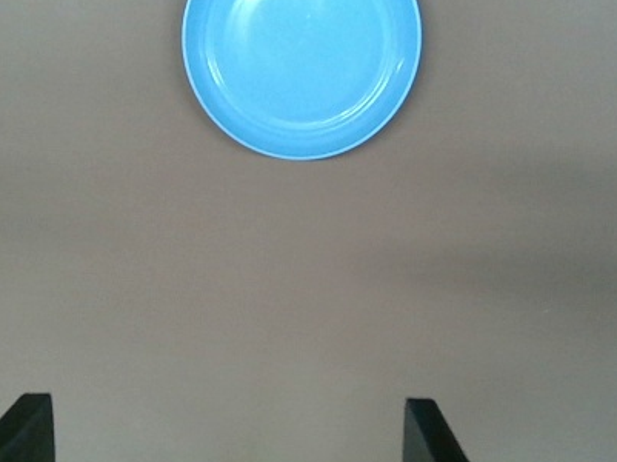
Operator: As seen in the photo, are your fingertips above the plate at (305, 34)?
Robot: No.
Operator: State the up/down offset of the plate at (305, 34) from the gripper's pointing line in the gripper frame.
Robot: Around 15.3 cm up, I think.
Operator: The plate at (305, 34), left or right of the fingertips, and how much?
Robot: 4.2 cm to the right, roughly.
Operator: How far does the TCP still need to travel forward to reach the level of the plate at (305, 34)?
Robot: Approximately 36.4 cm.
